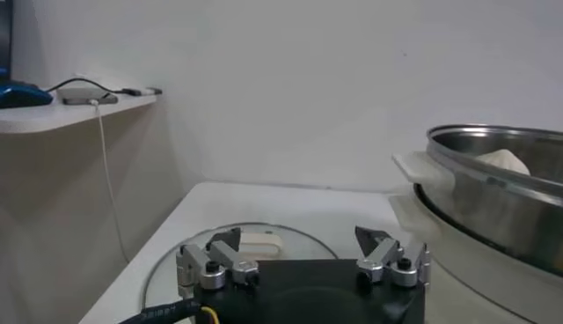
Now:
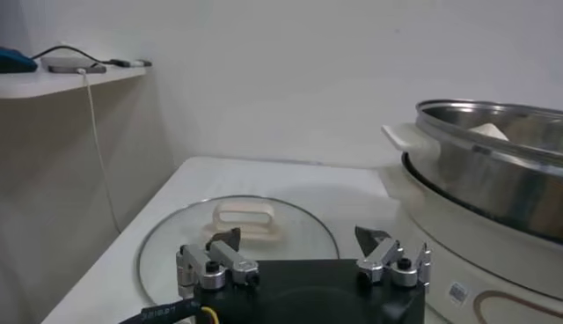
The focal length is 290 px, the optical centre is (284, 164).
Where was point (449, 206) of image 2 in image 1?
[467, 241]
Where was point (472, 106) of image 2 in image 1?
[486, 131]
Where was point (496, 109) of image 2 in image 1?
[511, 133]
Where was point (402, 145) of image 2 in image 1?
[413, 176]
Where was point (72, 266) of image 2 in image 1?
[80, 292]
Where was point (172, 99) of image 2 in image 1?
[182, 125]
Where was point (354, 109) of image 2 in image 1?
[363, 133]
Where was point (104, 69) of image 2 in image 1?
[116, 100]
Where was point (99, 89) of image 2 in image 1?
[110, 118]
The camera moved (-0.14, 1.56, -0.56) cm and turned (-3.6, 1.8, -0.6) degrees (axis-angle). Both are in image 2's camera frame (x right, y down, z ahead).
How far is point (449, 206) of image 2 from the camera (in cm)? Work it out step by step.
In image 1: (467, 241)
Lens distortion: small
With the camera's turn undone = (467, 241) rotated by (3.6, -1.8, 0.6) degrees = (451, 222)
Shift in y = 222 - 206 = 16 px
Pixels from centre = 222 - 164 = 58 px
Depth = (focal length * move down - pixels from centre * move ahead) / shift = (290 * 1.56 - 58 * (-0.56)) / 16 = (452.4 - (-32.48)) / 16 = 484.88 / 16 = 30.3 cm
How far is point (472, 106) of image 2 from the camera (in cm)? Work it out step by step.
In image 1: (486, 131)
Lens distortion: small
With the camera's turn undone = (486, 131) rotated by (3.6, -1.8, 0.6) degrees = (475, 115)
Shift in y = 115 - 106 = 9 px, too small to triangulate
Estimated depth ≈ 44.8 cm
